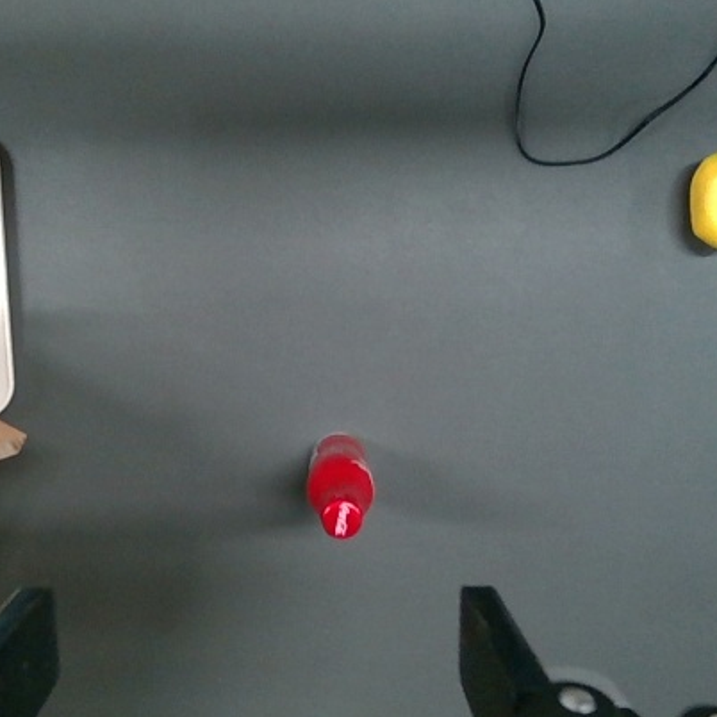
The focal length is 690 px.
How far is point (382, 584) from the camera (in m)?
0.647
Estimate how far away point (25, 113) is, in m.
0.627
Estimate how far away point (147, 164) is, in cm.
62.6
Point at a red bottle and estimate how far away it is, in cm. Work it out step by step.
Location: (339, 487)
Edges: (307, 486), (373, 486)
Size in the image = 373 - 307 = 66 px
Physical size: about 5.0 cm
Depth = focal length * physical size / size in the image = 690 * 5.0 / 66 = 52.3 cm
